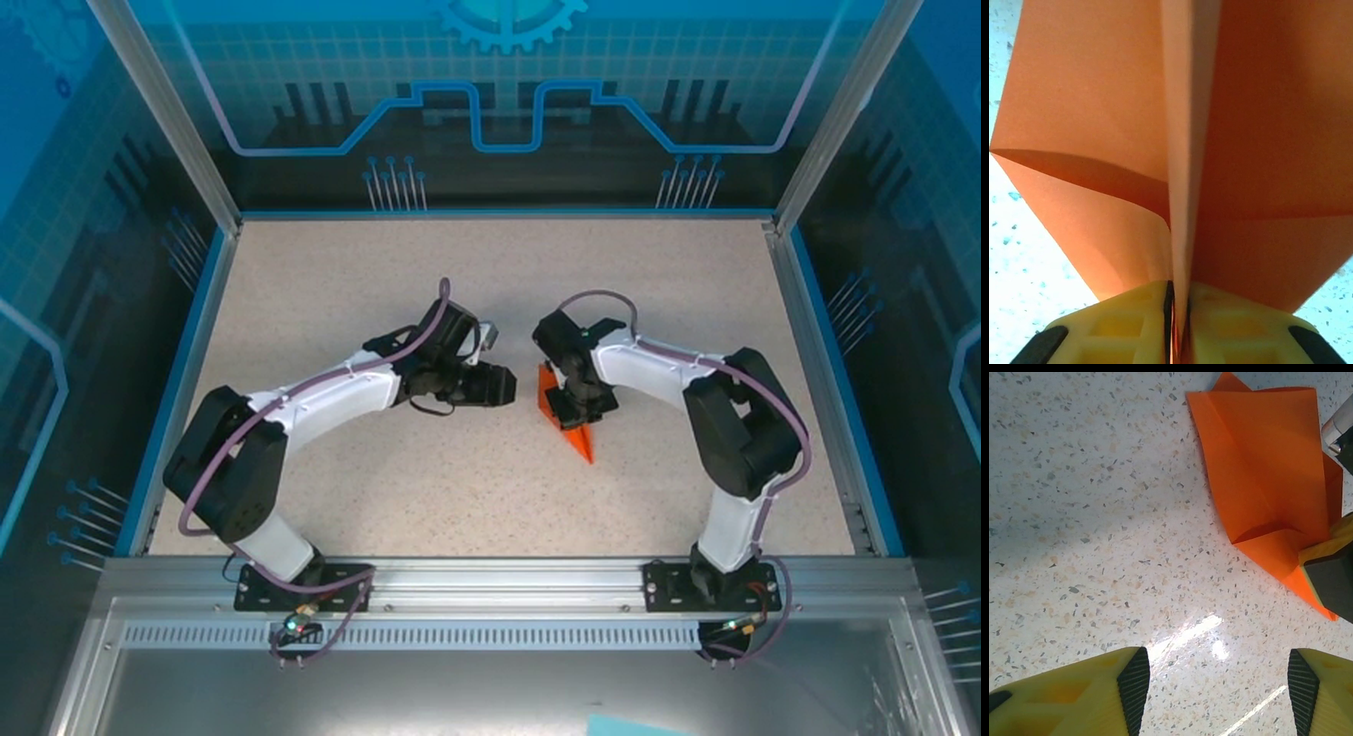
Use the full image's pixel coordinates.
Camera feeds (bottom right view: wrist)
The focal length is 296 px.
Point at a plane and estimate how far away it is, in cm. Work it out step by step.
Position in the image: (1267, 478)
Edges: (1217, 512), (1341, 480)
Apparent span = sqrt((1341 - 1217)^2 + (512 - 480)^2) = 128 px
Physical span ≈ 8.7 cm
Distance = focal length * physical span / apparent span = 296 * 8.7 / 128 = 20.1 cm
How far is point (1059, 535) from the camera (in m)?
0.149
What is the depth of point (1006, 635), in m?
0.140
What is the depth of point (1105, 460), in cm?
15.8
